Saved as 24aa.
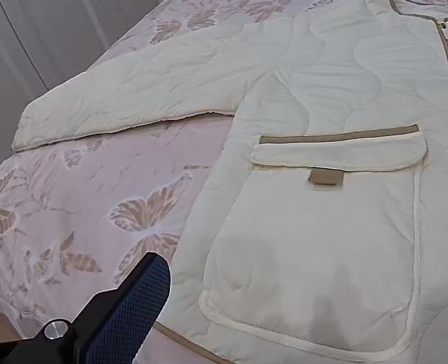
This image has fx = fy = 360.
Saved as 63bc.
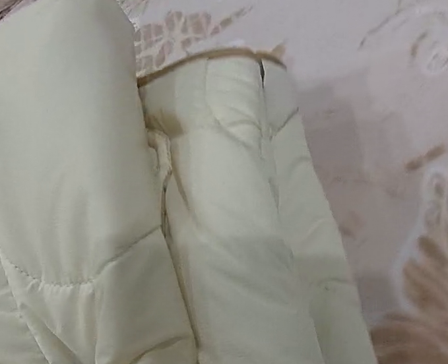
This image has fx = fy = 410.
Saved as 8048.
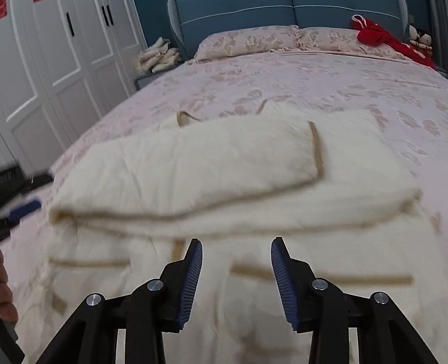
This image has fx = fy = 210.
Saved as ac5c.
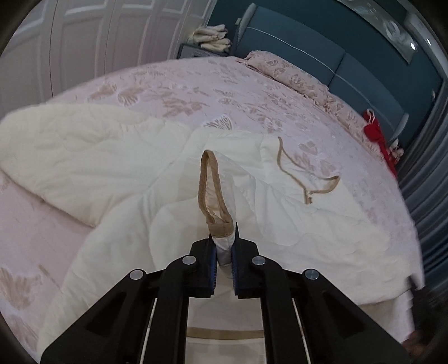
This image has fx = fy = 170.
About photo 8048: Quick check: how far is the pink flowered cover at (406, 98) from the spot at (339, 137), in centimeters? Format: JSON {"estimate_cm": 39.8}
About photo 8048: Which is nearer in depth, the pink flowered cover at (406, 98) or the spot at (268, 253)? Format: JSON {"estimate": "spot at (268, 253)"}
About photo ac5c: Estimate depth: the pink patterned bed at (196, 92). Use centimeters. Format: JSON {"estimate_cm": 42.8}
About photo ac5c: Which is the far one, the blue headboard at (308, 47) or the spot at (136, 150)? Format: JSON {"estimate": "blue headboard at (308, 47)"}
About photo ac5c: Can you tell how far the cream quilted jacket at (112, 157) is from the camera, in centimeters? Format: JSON {"estimate_cm": 18.3}
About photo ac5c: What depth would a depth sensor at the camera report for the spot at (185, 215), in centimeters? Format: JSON {"estimate_cm": 17.7}
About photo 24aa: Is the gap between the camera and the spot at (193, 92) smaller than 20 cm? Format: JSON {"estimate": false}
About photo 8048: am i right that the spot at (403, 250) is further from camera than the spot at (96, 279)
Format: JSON {"estimate": false}
